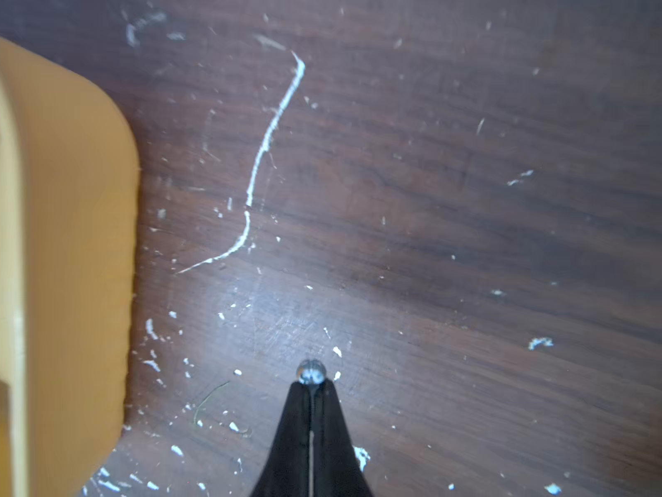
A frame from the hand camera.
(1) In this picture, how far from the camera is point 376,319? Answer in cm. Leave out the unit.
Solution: 14.3
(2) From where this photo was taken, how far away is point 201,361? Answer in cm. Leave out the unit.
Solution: 15.9
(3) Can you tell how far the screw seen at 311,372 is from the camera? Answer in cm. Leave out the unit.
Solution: 9.8
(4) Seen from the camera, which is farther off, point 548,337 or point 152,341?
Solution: point 152,341
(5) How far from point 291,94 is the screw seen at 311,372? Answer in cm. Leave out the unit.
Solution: 11.1
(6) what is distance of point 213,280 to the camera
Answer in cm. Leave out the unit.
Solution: 14.9
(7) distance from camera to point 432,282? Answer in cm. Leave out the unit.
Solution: 13.7
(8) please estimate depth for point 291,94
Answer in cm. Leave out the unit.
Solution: 12.7
